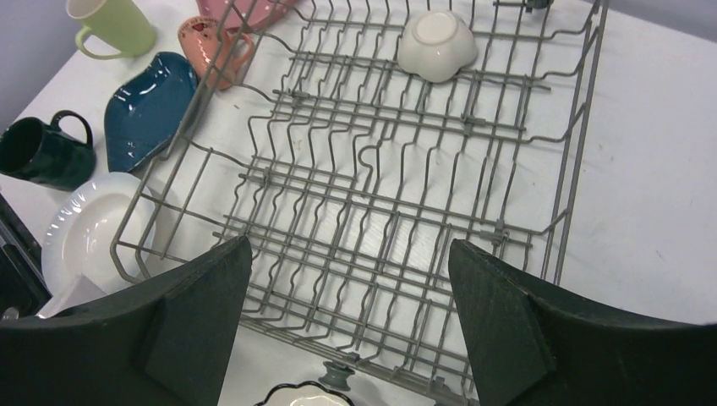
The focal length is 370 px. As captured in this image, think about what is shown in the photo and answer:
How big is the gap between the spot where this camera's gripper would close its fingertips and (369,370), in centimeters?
19.2

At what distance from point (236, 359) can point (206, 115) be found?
34.6cm

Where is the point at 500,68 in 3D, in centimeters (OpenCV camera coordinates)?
(17.8, -16.4, 44.8)

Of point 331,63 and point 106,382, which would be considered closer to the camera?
point 106,382

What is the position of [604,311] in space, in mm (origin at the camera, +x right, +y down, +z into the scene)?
(53, 23, 78)

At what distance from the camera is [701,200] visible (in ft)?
1.158

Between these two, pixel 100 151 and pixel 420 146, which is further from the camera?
pixel 100 151

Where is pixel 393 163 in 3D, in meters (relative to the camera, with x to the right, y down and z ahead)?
(0.046, -0.047, 0.446)

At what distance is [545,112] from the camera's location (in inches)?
16.44

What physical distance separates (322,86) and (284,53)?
0.304ft

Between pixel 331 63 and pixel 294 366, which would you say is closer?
pixel 294 366

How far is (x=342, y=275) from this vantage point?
41.3 centimetres

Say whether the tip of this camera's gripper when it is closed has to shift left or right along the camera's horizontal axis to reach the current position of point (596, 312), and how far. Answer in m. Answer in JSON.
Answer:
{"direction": "right", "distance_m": 0.053}

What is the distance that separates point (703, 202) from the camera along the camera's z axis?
1.155ft

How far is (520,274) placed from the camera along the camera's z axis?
0.343ft

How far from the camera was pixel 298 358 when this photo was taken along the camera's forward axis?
0.403 metres

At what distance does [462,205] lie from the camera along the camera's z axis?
0.409m

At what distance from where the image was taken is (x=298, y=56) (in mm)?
535

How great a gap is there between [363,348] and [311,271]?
0.104m

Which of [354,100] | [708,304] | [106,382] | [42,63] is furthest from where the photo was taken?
[42,63]

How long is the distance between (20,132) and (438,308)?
0.625 m

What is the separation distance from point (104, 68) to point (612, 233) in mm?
800

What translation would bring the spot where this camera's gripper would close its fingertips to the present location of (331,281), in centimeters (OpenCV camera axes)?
(-2.4, 7.1, 27.0)

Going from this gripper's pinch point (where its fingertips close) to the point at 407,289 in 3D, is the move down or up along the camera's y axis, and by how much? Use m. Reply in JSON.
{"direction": "down", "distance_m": 0.076}

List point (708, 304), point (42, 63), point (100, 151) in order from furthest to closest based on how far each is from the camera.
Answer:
point (42, 63) > point (100, 151) > point (708, 304)

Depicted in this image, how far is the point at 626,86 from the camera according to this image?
1.323 ft

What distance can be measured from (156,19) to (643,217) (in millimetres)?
780
